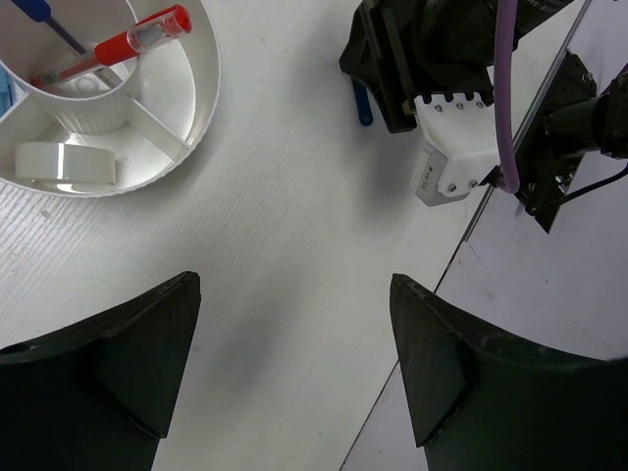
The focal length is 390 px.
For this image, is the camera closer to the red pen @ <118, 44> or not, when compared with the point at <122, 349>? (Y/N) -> N
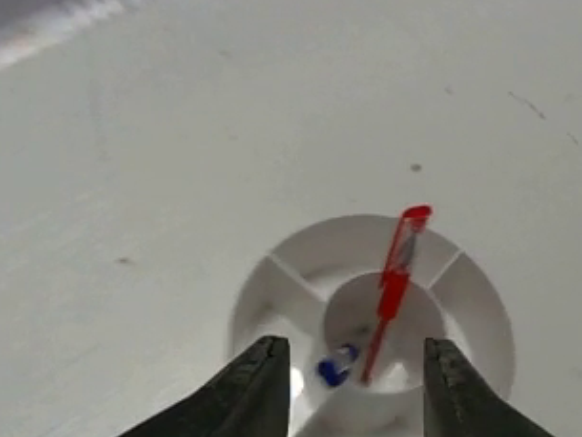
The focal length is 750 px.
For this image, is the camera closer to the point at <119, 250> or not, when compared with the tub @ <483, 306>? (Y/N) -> N
